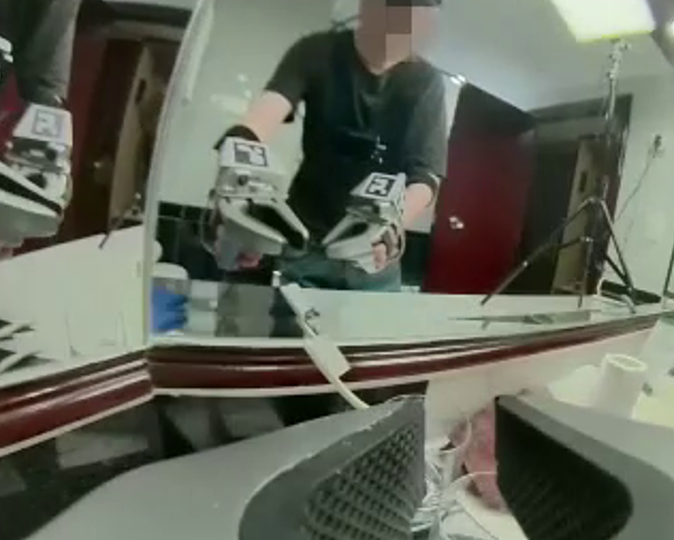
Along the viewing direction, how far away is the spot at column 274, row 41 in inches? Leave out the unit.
55.8
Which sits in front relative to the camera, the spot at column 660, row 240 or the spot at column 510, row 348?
spot at column 510, row 348
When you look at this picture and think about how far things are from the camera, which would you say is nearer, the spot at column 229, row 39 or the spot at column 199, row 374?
spot at column 199, row 374
